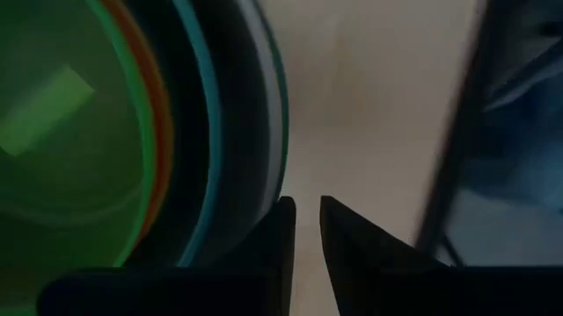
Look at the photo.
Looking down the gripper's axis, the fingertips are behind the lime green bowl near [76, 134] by 6.3 centimetres.
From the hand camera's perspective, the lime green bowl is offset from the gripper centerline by 1.3 centimetres up.
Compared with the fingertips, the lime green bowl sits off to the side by 13.1 centimetres to the left.
